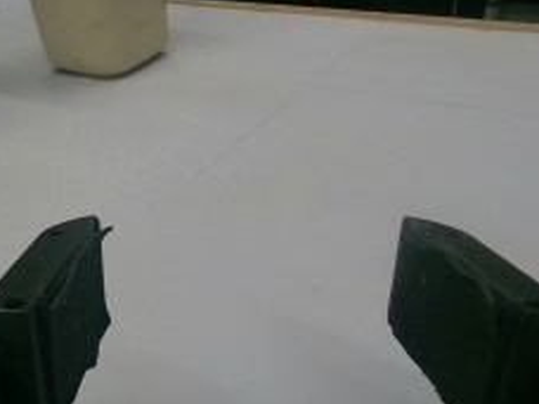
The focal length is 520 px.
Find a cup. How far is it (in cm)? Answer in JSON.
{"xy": [95, 12], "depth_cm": 34.6}
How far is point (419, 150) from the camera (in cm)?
26.0
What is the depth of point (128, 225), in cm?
23.1
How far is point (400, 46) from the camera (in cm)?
38.2
